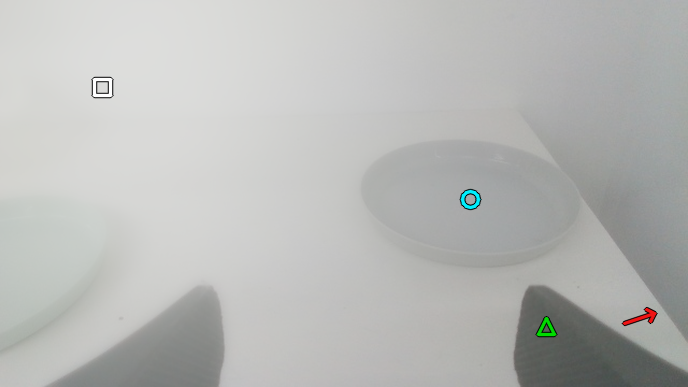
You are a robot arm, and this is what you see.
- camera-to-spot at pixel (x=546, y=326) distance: 10 centimetres
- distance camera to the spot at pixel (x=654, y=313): 32 centimetres
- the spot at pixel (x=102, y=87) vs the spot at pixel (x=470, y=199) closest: The spot at pixel (x=470, y=199)
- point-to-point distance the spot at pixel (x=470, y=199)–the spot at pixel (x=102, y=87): 47 centimetres
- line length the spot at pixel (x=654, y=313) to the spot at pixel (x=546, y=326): 28 centimetres
